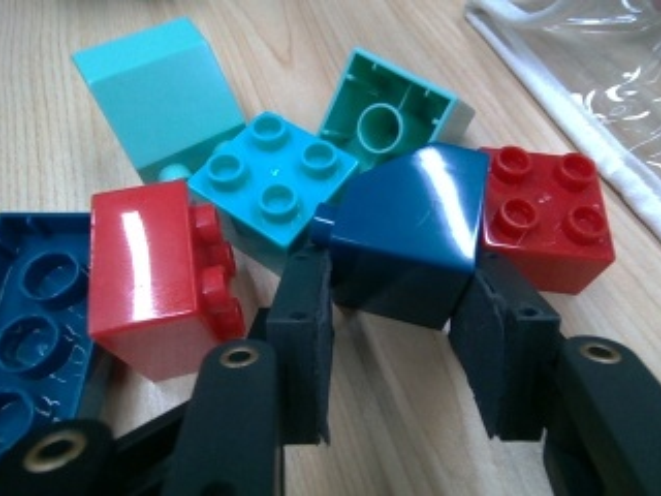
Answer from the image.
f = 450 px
Q1. Could you figure out which of the point at (182, 147) and the red block seen at (544, 218) is farther away?
A1. The point at (182, 147)

Q2. Please tell me the depth of the light blue block seen at (275, 191) as seen from the camera. [centimetres]
A2. 10.7 centimetres

Q3. Give me the range from the camera to the dark blue block seen at (405, 238). [centimetres]
A3. 8.1 centimetres

